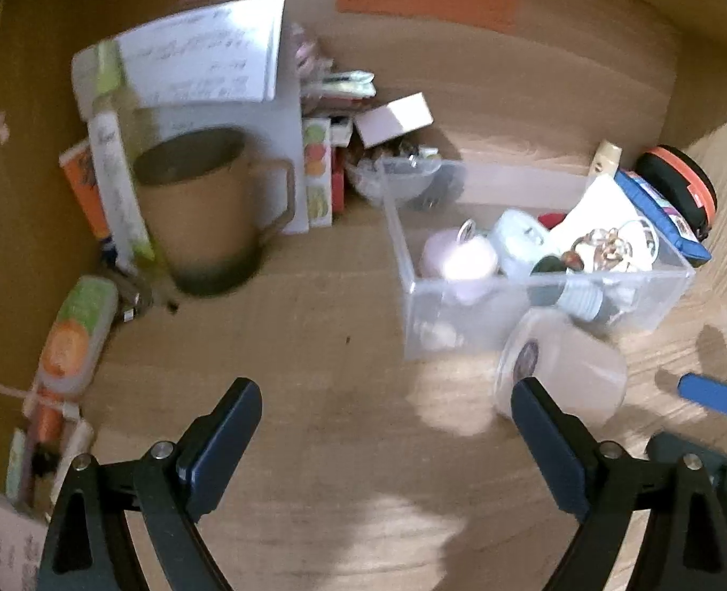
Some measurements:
[request] Compute the depth of pixel x=457, y=226 in camera coordinates.
[reply] about 31.5 cm
[request] Please report the distance between the lens and pixel x=401, y=436.
[reply] about 17.1 cm
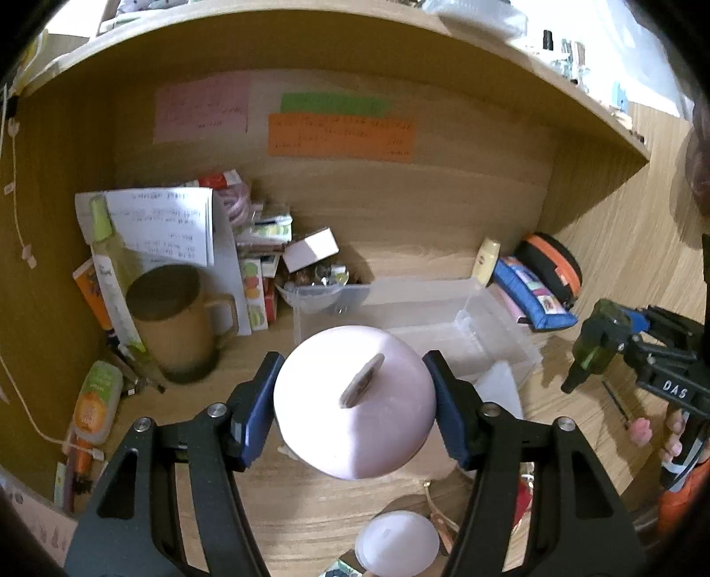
[request] Compute the depth of pixel x=436, y=317 in camera coordinates.
[reply] about 38.4 cm
[request] Please report the distance between the lens and pixel x=352, y=426.
[reply] about 7.5 cm
